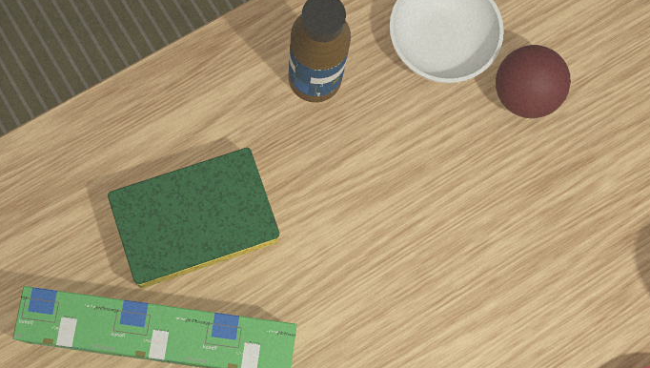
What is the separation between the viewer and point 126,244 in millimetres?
690

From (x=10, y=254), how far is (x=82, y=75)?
0.831 metres

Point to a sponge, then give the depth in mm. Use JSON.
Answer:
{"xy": [193, 217], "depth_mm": 698}

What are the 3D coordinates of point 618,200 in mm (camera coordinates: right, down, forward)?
(230, 13, 749)

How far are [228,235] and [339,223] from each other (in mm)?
90

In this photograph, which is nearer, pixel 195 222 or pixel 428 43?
pixel 195 222

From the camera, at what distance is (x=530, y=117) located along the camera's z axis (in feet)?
2.410

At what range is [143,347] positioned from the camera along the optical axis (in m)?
0.655

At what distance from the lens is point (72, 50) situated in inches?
59.33

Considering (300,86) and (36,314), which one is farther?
(300,86)

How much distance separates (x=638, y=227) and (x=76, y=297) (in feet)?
1.410

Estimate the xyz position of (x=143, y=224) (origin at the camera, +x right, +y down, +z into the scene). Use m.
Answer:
(-0.134, 0.030, 0.694)

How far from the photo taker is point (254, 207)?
27.64 inches

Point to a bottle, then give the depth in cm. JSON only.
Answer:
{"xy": [318, 49], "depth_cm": 65.8}

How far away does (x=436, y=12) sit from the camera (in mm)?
774

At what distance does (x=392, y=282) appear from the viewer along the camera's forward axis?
723 mm

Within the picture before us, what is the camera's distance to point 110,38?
1.515m

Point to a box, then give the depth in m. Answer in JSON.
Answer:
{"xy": [155, 333], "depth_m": 0.658}

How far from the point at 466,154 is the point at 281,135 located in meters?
0.147
